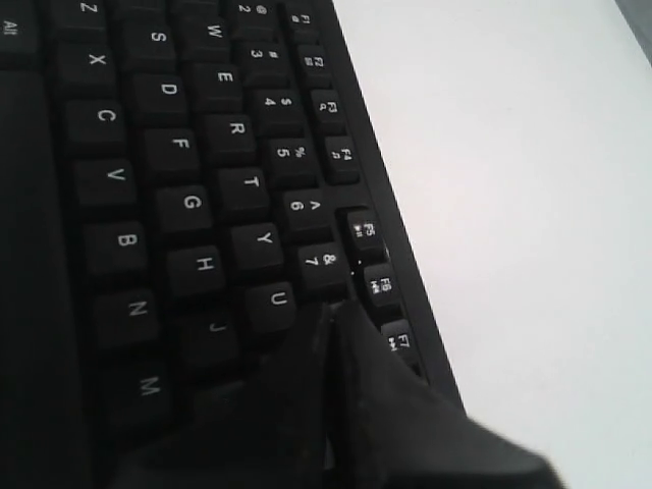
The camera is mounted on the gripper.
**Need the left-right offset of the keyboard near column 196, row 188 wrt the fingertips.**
Left: 3.9 centimetres

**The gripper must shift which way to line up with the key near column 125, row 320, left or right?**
Left

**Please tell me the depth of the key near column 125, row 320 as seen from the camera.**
12.7 centimetres

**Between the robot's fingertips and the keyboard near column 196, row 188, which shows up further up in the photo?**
The keyboard near column 196, row 188

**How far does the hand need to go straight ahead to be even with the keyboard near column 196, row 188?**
4.1 centimetres

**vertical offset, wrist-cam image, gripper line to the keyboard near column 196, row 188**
Up: 3.2 centimetres

